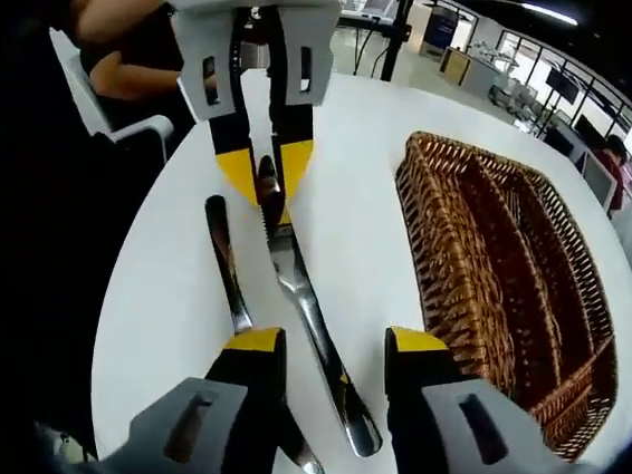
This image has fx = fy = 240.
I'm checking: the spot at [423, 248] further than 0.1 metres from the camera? Yes
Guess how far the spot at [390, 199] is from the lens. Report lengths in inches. 8.5 inches
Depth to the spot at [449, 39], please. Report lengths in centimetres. 331.8 centimetres
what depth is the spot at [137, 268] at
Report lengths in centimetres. 14.6 centimetres
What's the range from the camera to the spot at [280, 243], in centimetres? 16.9 centimetres
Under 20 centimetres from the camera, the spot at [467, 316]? Yes
